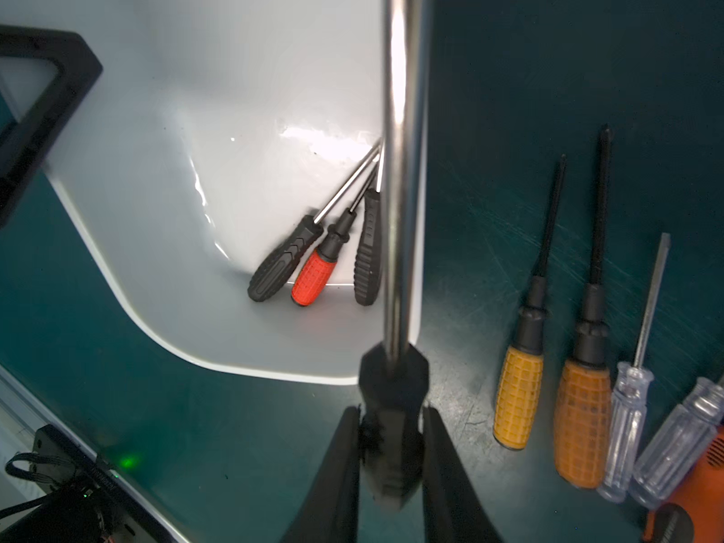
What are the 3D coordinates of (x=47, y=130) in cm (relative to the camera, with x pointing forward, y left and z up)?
(11.7, 11.5, 4.8)

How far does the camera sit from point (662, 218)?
151 millimetres

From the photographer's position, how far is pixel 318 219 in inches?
7.61

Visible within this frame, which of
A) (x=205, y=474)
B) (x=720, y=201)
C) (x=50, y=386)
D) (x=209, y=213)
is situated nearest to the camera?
(x=720, y=201)

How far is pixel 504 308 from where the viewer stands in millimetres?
185

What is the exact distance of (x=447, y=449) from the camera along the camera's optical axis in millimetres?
78

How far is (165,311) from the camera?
0.581ft

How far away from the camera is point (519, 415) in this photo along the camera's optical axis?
0.556ft

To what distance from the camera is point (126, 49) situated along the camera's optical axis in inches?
5.83

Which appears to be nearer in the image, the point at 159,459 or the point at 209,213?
the point at 209,213

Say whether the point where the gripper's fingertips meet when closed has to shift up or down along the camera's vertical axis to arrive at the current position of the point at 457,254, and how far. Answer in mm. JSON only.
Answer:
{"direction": "up", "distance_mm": 59}

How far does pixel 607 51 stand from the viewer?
0.150 metres

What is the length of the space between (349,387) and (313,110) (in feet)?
0.581

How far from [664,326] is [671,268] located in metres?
0.030

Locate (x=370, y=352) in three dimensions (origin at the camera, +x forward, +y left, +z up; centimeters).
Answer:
(8.6, -0.3, -2.1)

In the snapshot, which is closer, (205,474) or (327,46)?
(327,46)

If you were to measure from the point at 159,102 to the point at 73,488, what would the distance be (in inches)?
15.05

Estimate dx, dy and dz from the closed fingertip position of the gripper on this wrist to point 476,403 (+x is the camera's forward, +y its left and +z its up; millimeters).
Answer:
(103, -66, -32)

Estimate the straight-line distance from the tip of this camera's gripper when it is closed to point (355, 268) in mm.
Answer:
107

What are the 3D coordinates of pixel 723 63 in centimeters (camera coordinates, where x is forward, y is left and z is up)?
(13.5, -17.6, 9.4)

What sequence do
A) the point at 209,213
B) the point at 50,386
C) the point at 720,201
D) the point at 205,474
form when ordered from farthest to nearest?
the point at 50,386 → the point at 205,474 → the point at 209,213 → the point at 720,201

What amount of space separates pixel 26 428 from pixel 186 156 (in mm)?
423

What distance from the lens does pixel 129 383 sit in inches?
12.37

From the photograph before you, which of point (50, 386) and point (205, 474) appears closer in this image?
point (205, 474)

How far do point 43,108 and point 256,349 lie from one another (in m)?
0.126

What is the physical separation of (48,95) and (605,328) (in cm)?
26.1

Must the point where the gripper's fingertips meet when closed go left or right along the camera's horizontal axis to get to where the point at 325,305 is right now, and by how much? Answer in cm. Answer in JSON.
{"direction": "left", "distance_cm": 3.4}
